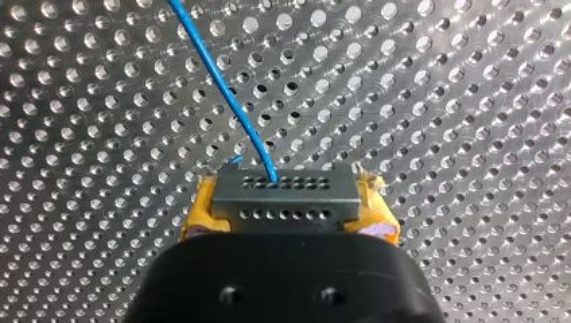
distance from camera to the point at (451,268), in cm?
32.2 cm
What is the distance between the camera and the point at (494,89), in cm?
24.8 cm
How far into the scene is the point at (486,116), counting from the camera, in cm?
25.7 cm
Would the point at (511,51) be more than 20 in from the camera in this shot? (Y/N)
N
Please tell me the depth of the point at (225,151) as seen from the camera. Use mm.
283 mm
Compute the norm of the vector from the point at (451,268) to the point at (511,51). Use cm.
17.1 cm
